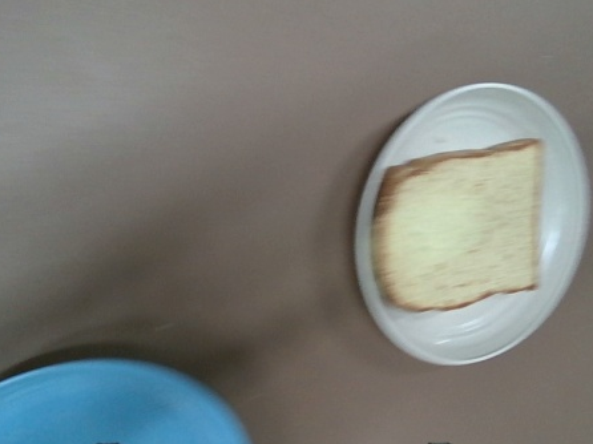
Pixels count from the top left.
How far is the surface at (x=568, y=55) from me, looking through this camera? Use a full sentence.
From where the picture was taken, the surface at (x=568, y=55) is about 0.402 metres away.
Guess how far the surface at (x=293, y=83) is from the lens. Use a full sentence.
Relative to the camera, the surface at (x=293, y=83) sits at a depth of 0.325 metres.
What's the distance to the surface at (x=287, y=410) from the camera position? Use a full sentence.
The picture puts the surface at (x=287, y=410) at a depth of 0.354 metres.
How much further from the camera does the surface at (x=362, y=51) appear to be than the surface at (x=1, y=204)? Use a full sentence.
The range offset of the surface at (x=362, y=51) beyond the surface at (x=1, y=204) is 0.064 metres.
